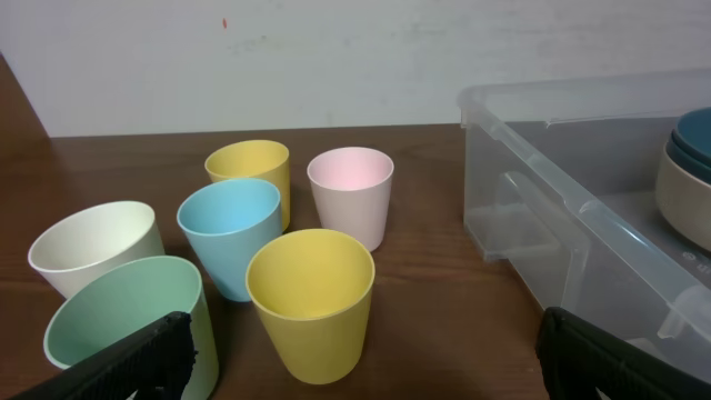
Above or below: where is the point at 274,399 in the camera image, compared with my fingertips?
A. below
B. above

A

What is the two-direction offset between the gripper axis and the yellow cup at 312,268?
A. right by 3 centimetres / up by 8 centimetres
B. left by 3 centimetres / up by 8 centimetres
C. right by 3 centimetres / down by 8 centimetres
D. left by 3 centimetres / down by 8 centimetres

D

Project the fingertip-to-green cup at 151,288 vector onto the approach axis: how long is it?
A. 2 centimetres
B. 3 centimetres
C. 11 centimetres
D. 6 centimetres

C

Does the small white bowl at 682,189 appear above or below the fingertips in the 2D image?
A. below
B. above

B

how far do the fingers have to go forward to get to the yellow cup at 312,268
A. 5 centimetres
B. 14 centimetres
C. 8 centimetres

B

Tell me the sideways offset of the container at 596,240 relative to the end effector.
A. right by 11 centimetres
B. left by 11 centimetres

A

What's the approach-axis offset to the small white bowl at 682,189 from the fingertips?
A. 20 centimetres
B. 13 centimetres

A

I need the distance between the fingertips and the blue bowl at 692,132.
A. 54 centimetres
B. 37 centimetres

B

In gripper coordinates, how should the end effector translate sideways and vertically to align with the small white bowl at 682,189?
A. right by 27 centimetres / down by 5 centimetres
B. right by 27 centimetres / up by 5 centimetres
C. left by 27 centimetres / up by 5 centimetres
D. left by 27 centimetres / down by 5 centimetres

A

